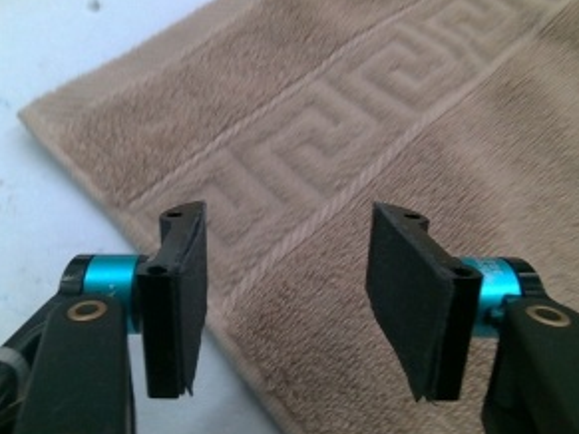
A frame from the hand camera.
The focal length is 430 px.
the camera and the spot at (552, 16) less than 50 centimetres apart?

yes

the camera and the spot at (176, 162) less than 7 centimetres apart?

no

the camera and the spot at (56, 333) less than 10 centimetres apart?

yes

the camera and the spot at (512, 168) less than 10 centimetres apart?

no

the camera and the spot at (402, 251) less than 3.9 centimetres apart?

no

